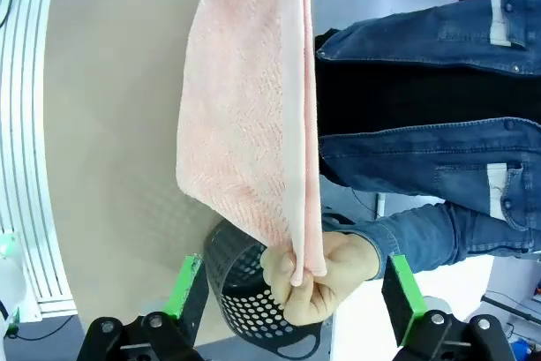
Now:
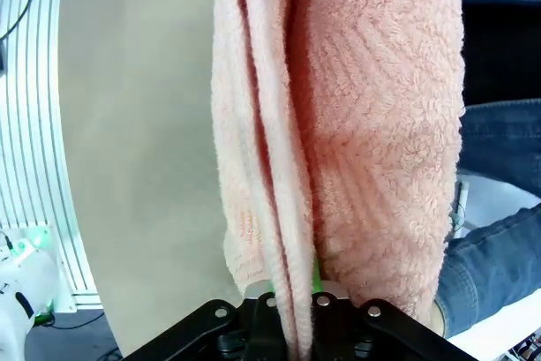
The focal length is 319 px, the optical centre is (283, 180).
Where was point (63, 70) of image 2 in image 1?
[48, 82]
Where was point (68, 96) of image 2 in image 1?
[52, 106]
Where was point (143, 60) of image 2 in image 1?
[120, 78]
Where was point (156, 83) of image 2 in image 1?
[131, 98]
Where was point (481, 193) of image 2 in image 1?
[395, 202]
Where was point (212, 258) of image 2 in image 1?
[175, 251]
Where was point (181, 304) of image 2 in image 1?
[148, 297]
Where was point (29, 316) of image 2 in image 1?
[6, 319]
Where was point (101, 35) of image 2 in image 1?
[85, 54]
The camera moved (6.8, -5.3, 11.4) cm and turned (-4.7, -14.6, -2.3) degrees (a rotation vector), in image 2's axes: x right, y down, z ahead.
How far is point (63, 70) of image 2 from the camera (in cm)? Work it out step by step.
In image 1: (48, 82)
Lens distortion: too large to triangulate
Depth by eye ≈ 41.8 cm
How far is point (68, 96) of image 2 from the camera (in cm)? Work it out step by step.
In image 1: (52, 106)
Lens distortion: too large to triangulate
Depth by eye ≈ 43.2 cm
